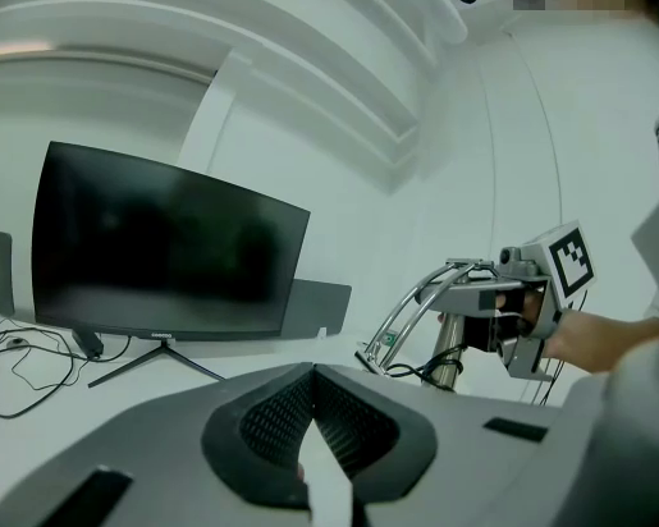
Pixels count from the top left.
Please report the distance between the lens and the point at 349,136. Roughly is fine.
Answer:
82 centimetres
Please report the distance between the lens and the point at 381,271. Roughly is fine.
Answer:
105 centimetres
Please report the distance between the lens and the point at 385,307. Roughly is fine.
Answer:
102 centimetres
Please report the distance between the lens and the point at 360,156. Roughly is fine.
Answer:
87 centimetres
